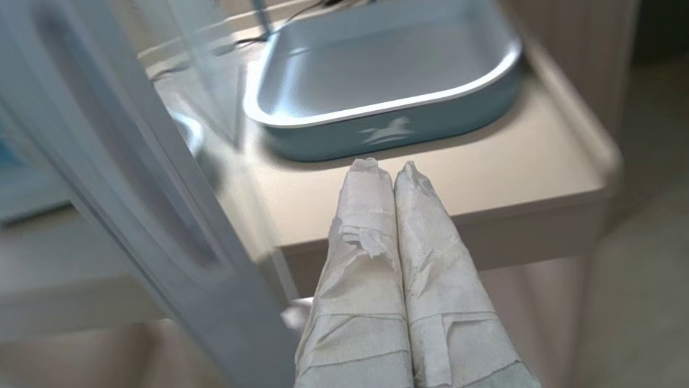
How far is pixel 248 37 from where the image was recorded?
87.7 cm

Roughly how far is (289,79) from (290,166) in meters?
0.215

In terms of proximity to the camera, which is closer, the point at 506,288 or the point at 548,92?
the point at 548,92

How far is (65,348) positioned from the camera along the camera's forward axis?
31.53 inches

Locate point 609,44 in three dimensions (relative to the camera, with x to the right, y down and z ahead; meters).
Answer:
(0.578, -0.325, 1.030)

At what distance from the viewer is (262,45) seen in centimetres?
85.5

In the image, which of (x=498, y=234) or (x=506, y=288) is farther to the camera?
(x=506, y=288)

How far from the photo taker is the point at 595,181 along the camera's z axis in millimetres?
438

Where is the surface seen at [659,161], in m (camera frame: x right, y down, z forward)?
(1.009, -0.103, 1.493)

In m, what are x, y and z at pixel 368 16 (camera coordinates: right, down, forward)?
(0.040, -0.290, 0.789)

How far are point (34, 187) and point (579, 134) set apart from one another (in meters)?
0.651

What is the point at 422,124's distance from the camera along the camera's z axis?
0.536 m

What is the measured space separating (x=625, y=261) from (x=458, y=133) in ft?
3.371

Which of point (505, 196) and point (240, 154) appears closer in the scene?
point (505, 196)

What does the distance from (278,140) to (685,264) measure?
1.229 metres

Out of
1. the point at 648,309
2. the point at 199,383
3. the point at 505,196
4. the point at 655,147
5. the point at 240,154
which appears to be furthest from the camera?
the point at 655,147

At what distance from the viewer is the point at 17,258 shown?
586 mm

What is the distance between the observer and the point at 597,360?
1124 millimetres

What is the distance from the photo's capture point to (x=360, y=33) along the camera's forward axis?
31.44 inches

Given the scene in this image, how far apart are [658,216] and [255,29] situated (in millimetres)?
1244

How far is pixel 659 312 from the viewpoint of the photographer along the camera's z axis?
1174mm

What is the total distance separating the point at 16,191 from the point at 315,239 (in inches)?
16.50

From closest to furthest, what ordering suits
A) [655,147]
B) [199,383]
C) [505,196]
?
[505,196], [199,383], [655,147]
